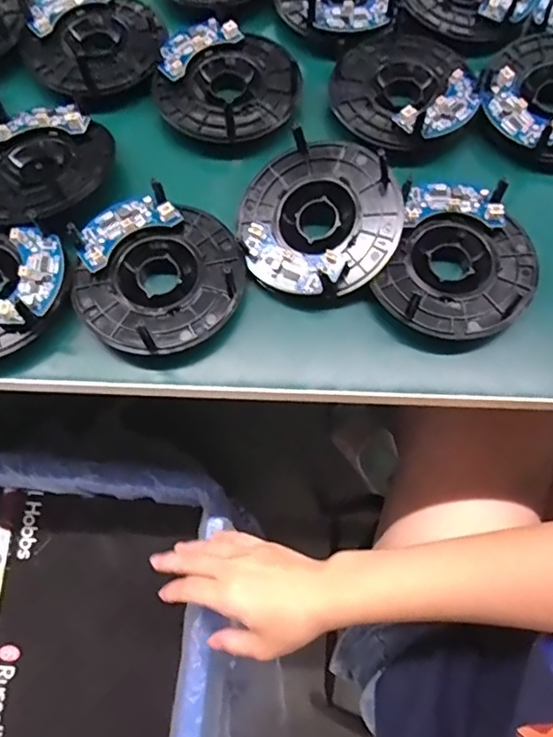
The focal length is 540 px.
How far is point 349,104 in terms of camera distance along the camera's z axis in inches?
14.97

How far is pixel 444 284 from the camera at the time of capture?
0.327 meters

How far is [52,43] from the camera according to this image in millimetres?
406

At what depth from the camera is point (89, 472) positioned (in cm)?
46.8

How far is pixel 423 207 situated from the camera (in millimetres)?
338

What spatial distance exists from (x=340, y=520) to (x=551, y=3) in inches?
28.39

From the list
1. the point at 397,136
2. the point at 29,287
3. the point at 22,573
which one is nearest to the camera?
the point at 29,287

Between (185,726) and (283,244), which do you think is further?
(185,726)

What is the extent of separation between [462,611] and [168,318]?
24.6 cm

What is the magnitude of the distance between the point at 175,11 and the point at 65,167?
167mm

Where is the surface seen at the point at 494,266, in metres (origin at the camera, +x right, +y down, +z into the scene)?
(0.132, -0.061, 0.330)

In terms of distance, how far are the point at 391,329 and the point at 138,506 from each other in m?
0.302

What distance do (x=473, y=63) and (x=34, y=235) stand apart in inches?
12.83

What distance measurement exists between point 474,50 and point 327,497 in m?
0.793

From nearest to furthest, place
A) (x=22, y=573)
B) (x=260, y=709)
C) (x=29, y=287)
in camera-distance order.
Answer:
(x=29, y=287)
(x=22, y=573)
(x=260, y=709)

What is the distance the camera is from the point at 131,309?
323 millimetres

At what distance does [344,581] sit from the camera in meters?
0.350

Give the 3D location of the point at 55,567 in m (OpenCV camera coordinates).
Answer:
(-0.198, 0.179, 0.478)

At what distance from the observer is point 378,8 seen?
15.99 inches

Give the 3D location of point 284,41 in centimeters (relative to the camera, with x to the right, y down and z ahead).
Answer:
(0.6, -26.1, 44.9)

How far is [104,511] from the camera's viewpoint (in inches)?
19.55

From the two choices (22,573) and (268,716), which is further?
(268,716)

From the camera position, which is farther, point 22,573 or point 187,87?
point 22,573
